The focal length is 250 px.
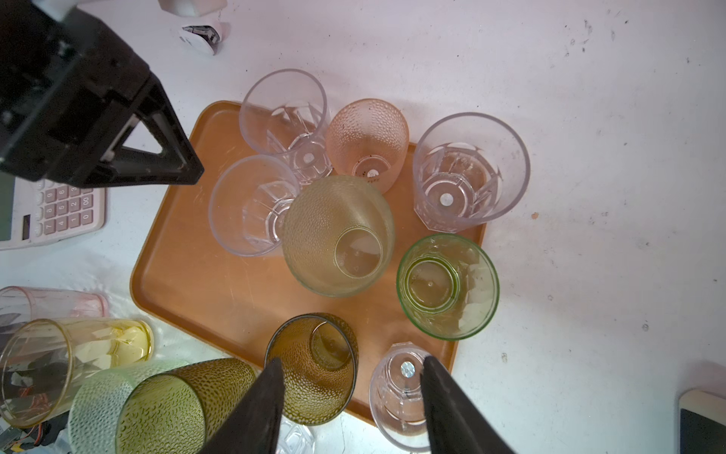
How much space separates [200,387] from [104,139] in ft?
0.579

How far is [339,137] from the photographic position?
9.75 inches

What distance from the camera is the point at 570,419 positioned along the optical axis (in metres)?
0.224

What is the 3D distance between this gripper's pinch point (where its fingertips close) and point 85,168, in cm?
15.0

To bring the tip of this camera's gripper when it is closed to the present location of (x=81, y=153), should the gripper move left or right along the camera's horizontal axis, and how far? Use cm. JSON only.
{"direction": "left", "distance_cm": 12.3}

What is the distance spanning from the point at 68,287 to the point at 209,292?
0.719 feet

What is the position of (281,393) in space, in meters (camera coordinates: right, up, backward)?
(-0.023, -0.056, -0.090)

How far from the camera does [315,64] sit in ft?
1.138

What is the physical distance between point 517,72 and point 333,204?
0.900 feet

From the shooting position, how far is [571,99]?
28.0cm

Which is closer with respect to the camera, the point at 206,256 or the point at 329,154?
the point at 329,154

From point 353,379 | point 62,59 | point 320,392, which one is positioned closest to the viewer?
point 62,59

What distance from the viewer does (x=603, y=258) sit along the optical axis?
0.244 m

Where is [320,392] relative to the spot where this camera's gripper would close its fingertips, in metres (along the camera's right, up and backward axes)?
(-0.022, -0.089, -0.131)

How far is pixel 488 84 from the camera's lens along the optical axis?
0.982 feet

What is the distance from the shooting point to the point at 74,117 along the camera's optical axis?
110 millimetres

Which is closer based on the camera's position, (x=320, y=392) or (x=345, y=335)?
(x=345, y=335)

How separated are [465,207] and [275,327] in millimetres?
239

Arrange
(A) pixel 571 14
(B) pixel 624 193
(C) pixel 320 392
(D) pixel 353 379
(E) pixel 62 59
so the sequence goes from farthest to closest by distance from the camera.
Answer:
1. (A) pixel 571 14
2. (B) pixel 624 193
3. (C) pixel 320 392
4. (D) pixel 353 379
5. (E) pixel 62 59

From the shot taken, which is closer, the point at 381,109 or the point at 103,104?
the point at 103,104

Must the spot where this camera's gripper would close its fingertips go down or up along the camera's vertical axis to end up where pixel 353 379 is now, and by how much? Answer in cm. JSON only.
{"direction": "down", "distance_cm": 5.4}

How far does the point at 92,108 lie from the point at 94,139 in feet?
0.044

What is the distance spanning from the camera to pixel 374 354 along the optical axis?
0.259 meters

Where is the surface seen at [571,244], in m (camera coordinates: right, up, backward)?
(0.223, -0.018, -0.252)

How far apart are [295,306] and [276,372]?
0.203 metres

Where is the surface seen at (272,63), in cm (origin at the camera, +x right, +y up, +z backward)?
(-10.6, 21.4, -35.9)

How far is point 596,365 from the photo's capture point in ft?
0.751
